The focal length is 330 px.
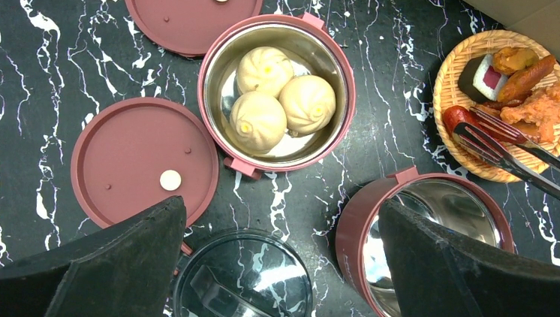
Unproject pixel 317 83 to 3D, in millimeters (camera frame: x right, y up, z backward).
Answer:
(36, 72, -314)

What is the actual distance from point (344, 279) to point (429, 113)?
0.712ft

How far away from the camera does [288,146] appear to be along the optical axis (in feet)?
1.163

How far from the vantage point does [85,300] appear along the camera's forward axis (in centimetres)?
7.6

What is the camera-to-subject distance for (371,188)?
30.0 cm

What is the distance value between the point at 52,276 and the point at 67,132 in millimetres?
322

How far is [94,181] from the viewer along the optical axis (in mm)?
331

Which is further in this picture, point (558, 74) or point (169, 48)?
point (558, 74)

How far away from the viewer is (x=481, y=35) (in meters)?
0.371

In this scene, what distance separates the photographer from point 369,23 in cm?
38.0

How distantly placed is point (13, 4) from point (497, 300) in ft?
1.498

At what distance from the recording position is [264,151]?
1.130 feet

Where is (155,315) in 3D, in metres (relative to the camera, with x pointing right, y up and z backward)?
(-0.045, -0.056, -0.116)

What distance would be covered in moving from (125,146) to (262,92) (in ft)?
0.501

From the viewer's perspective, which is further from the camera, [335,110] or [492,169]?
[492,169]

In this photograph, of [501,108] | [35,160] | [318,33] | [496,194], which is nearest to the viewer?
[318,33]

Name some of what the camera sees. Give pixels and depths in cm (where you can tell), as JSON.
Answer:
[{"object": "dark see-through lid", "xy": [243, 290]}, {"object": "red chunk", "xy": [458, 117], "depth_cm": 35.2}]

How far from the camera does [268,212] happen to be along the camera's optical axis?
0.353 metres
